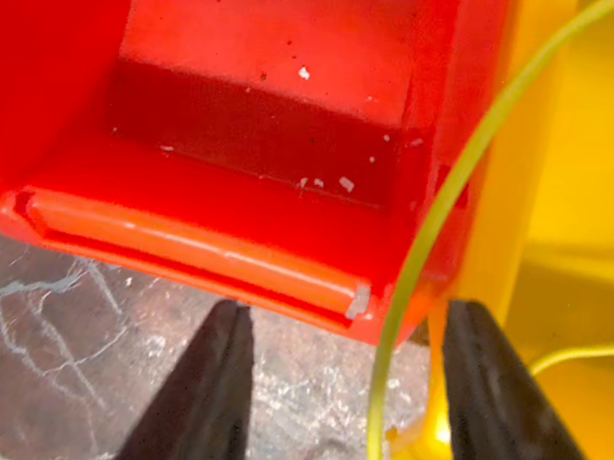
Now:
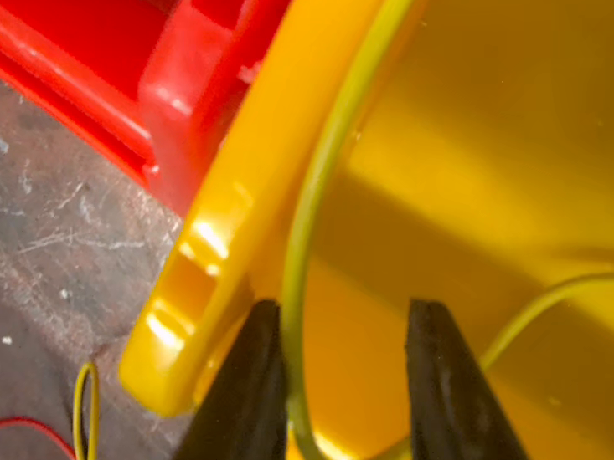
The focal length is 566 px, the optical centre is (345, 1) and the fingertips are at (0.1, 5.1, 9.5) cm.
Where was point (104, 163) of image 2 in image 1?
[261, 322]
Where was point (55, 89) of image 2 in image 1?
[249, 280]
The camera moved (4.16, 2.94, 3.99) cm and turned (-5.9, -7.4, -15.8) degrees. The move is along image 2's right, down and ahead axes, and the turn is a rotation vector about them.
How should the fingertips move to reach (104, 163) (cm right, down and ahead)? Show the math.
Same point in image 1: (261, 322)
Lens distortion: small
With the camera's turn undone = (261, 322) rotated by (5.9, 7.4, 15.8) degrees = (265, 222)
Shift in x = 265 - 104 = 161 px
Pixels from centre = 265 - 345 = -80 px
Depth = (focal length * move right - pixels from centre * move ahead) / shift = (566 * 4.16 - (-80) * 3.99) / 161 = (2354.56 - (-319.2)) / 161 = 2673.76 / 161 = 16.6 cm
Right of the camera: about -7.1 cm
Down from the camera: about 4.4 cm
From the fingertips = (right, down, depth) - fingertips = (-7.1, 4.4, 16.6) - (0.1, 5.1, 9.5) = (-7.2, -0.7, 7.1) cm
Between the fingers? no
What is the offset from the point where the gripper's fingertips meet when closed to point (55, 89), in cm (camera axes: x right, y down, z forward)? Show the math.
Same point in image 1: (249, 280)
Lens distortion: small
With the camera's turn undone = (249, 280) rotated by (5.9, 7.4, 15.8) degrees = (265, 182)
Shift in x = 265 - 55 = 210 px
Pixels from centre = 265 - 345 = -80 px
Depth = (focal length * move right - pixels from centre * move ahead) / shift = (566 * 4.16 - (-80) * 3.99) / 210 = (2354.56 - (-319.2)) / 210 = 2673.76 / 210 = 12.7 cm
Right of the camera = (x - centre x) * depth / focal length = (55 - 345) * 12.7 / 566 = -6.5 cm
Down from the camera = (y - centre y) * depth / focal length = (89 - 1) * 12.7 / 566 = 2.0 cm
From the fingertips = (right, down, depth) - fingertips = (-6.5, 2.0, 12.7) - (0.1, 5.1, 9.5) = (-6.6, -3.1, 3.2) cm
Between the fingers? no
